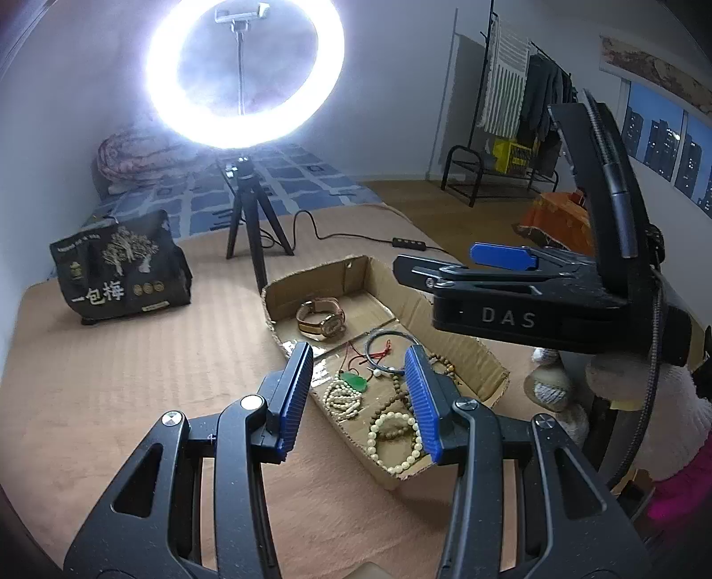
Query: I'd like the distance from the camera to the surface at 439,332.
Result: 318 millimetres.
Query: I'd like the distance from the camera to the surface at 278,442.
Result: 68 millimetres.
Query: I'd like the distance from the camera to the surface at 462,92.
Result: 1731 millimetres.
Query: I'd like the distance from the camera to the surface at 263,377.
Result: 286 millimetres.
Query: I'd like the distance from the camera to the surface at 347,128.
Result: 1584 millimetres.
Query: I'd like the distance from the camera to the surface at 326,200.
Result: 727 millimetres.
